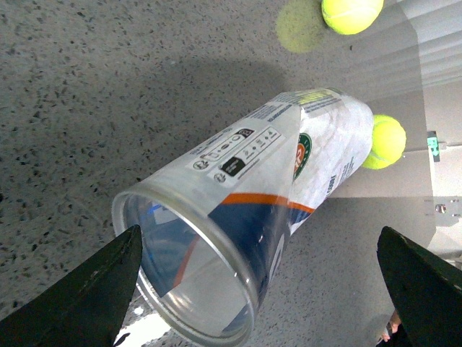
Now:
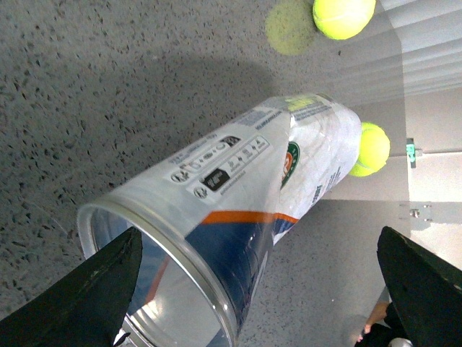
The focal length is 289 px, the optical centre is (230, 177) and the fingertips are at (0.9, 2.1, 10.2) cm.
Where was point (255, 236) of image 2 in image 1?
[271, 217]
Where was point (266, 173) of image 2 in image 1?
[278, 161]
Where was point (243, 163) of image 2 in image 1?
[257, 152]
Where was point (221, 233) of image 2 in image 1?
[240, 212]
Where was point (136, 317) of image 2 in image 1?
[166, 299]
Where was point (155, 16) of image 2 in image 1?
[172, 24]
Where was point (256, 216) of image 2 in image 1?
[271, 198]
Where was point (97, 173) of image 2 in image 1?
[126, 169]
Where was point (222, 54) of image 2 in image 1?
[235, 56]
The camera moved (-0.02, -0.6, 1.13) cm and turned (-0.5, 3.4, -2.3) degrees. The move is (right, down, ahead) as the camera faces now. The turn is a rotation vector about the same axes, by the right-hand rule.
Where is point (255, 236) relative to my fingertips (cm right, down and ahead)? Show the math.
Same point in image 1: (271, 217)
Lens distortion: small
Without the rotation = (271, 217) rotated by (0.5, -3.4, 2.3) degrees = (252, 215)
Shift in y = 215 − 236 = -21 px
Pixels from centre = 215 − 177 = 38 px
Depth = (focal length × move down − pixels from centre × move ahead) ÷ shift = (289 × (-0.6) − 38 × 1.13) ÷ (-21) = (-173.4 − 42.94) ÷ (-21) = -216.34 ÷ (-21) = 10.3 cm
Right of the camera = (x − centre x) × depth ÷ focal length = (255 − 230) × 10.3 ÷ 289 = 0.9 cm
Down from the camera = (y − centre y) × depth ÷ focal length = (236 − 177) × 10.3 ÷ 289 = 2.1 cm
Offset = (right, down, depth) − fingertips = (0.9, 2.1, 10.3) − (0.9, 2.1, 10.2) = (0.0, 0.0, 0.1) cm
Between the fingers? yes
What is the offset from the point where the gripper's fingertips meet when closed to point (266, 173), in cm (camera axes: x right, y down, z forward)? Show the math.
Same point in image 1: (278, 161)
Lens distortion: small
Without the rotation = (278, 161) rotated by (0.5, -3.4, 2.3) degrees = (261, 160)
Shift in y = 160 − 173 = -13 px
Pixels from centre = 160 − 177 = -17 px
Depth = (focal length × move down − pixels from centre × move ahead) ÷ shift = (289 × (-0.6) − (-17) × 1.13) ÷ (-13) = (-173.4 − (-19.21)) ÷ (-13) = -154.19 ÷ (-13) = 11.9 cm
Right of the camera = (x − centre x) × depth ÷ focal length = (266 − 230) × 11.9 ÷ 289 = 1.5 cm
Down from the camera = (y − centre y) × depth ÷ focal length = (173 − 177) × 11.9 ÷ 289 = -0.2 cm
Offset = (right, down, depth) − fingertips = (1.5, -0.2, 11.9) − (0.9, 2.1, 10.2) = (0.6, -2.3, 1.7) cm
Between the fingers? no
